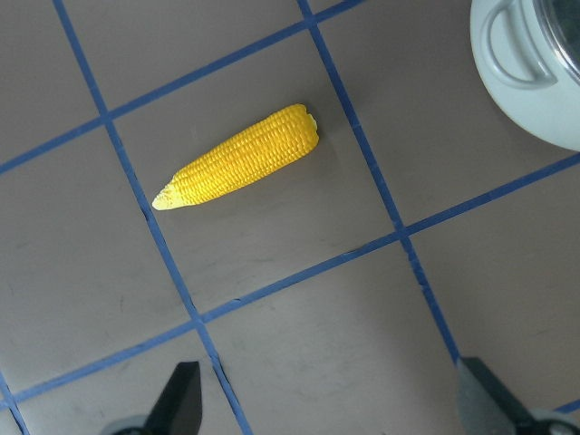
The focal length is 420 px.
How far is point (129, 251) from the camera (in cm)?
45.7
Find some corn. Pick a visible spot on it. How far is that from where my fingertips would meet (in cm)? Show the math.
Where the fingertips would meet: at (324, 369), depth ~ 16.0 cm
Corn: at (275, 142), depth ~ 39.6 cm
Ahead = object depth - fingertip depth = 39.6 - 16.0 = 23.6 cm
Right of the fingertips ~ -3.0 cm
Down from the fingertips ~ -12.8 cm
Total distance = sqrt(ahead**2 + right**2 + down**2) = sqrt(23.6**2 + (-3.0)**2 + (-12.8)**2) = 27.0 cm
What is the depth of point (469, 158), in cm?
42.9
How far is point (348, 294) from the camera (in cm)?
44.5
